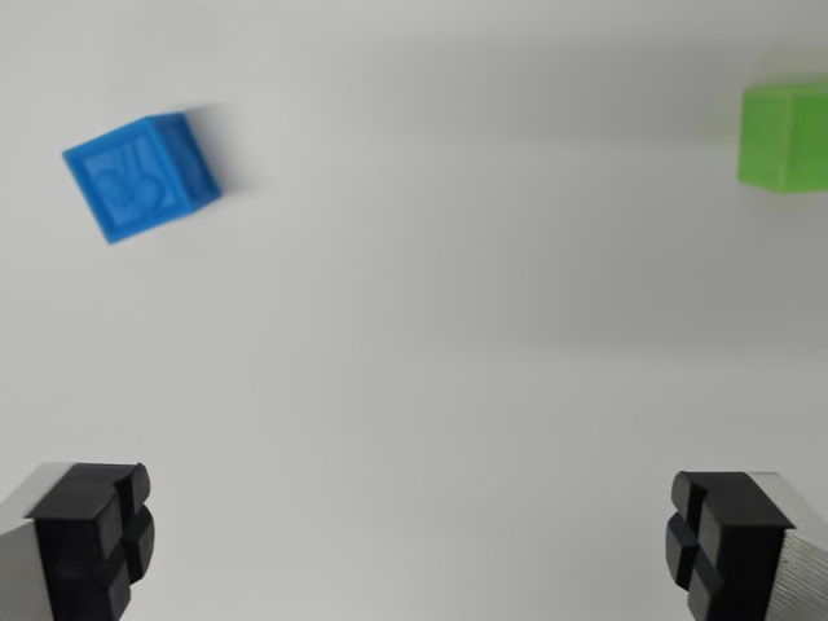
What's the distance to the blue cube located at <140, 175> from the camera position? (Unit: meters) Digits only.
0.359
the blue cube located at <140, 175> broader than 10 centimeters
Nope
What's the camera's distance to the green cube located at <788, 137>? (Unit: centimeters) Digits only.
34.4
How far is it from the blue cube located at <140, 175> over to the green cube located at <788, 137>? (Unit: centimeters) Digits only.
34.5
